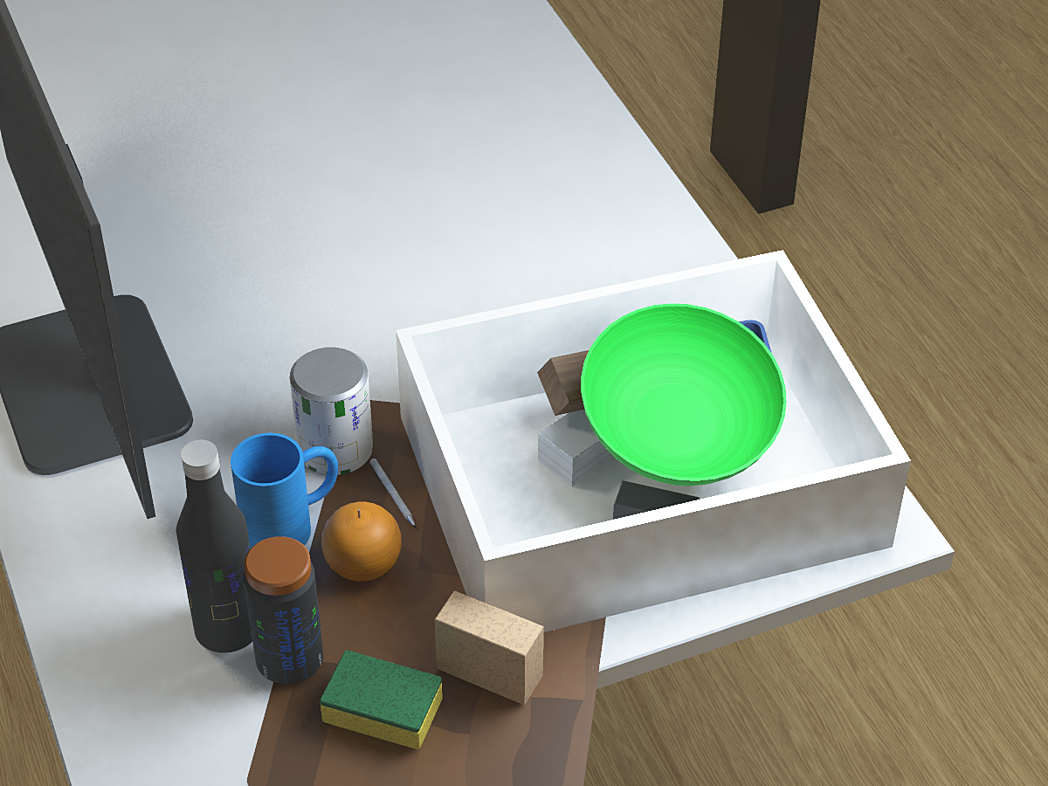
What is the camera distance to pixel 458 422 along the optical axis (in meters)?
1.990

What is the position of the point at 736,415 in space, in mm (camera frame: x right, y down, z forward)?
(201, 21, 1887)

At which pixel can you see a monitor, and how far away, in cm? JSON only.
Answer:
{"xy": [47, 343], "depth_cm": 205.7}

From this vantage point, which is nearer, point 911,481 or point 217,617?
point 217,617

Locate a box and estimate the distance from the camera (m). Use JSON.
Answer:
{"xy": [489, 647], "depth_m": 1.718}

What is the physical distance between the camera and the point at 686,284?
197.3 centimetres

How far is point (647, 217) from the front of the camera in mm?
2218

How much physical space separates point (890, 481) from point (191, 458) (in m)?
0.629

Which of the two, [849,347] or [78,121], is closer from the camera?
[78,121]

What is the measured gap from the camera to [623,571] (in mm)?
1782

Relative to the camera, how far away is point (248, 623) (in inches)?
70.06

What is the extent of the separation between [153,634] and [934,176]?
200.2cm

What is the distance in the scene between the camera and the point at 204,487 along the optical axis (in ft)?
5.438

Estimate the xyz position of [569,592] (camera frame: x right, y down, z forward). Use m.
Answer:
(0.041, 0.178, 1.780)

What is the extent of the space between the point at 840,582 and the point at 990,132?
184.3cm

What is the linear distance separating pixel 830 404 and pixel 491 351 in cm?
33.3

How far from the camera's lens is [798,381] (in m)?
1.999

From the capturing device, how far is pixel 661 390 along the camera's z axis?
6.234 feet

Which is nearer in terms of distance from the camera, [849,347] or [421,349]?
[421,349]
